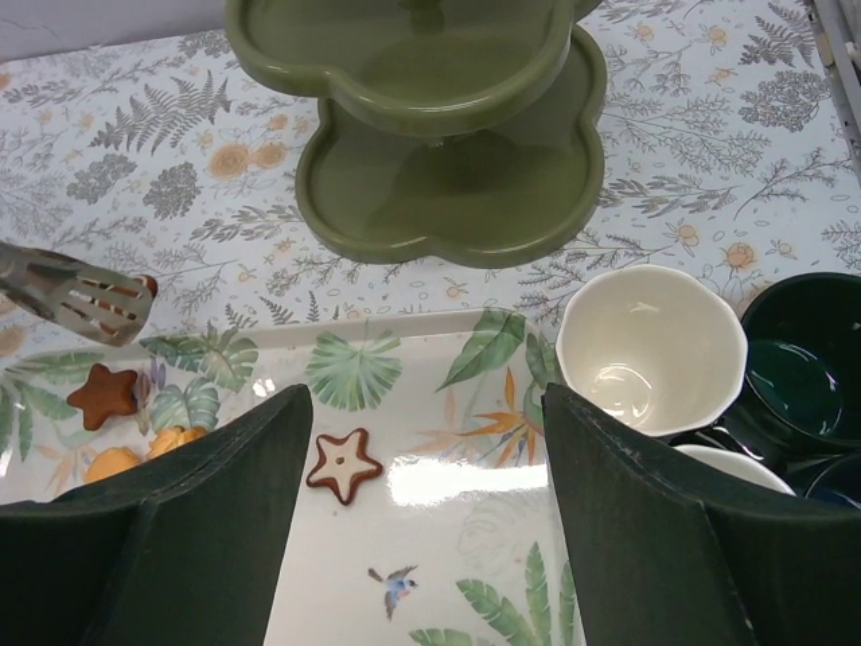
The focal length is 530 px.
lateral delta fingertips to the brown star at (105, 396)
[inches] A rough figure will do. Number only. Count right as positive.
-10
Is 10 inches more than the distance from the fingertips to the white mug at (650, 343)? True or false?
true
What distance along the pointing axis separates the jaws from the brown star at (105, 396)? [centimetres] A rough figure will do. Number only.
13
